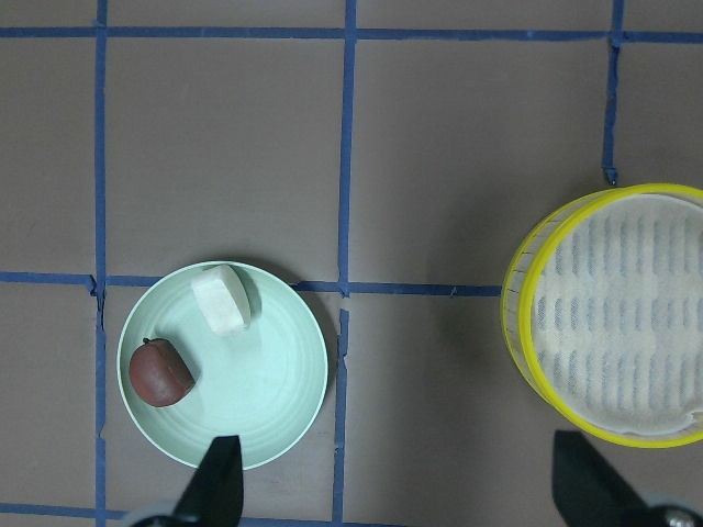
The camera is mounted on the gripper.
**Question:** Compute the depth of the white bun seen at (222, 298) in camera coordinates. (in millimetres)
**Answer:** 468 mm

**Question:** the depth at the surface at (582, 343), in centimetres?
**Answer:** 45.9 cm

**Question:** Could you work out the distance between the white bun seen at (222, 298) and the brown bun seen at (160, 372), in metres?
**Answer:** 0.090 m

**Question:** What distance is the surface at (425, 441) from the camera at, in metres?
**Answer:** 0.501 m

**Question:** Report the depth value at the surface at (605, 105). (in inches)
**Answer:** 18.8 in

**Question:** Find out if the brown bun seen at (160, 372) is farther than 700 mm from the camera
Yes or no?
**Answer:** No

